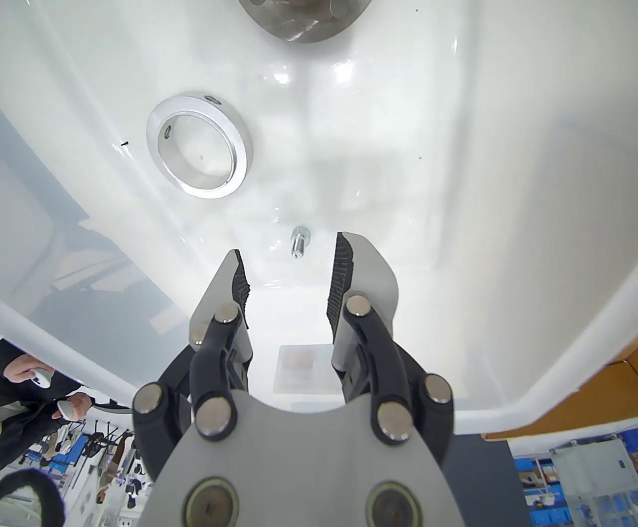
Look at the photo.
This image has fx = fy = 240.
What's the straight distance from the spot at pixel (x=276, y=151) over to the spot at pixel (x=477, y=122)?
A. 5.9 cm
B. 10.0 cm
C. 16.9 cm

B.

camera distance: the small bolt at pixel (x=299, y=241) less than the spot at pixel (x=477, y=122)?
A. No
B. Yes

A.

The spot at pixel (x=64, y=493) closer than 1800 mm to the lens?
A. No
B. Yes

A.

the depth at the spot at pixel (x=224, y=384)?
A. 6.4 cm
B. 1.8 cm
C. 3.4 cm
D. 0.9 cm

A.

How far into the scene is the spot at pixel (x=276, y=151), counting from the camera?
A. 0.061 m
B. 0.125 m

B.

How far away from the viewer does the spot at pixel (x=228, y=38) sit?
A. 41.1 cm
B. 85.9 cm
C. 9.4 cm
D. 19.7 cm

C.

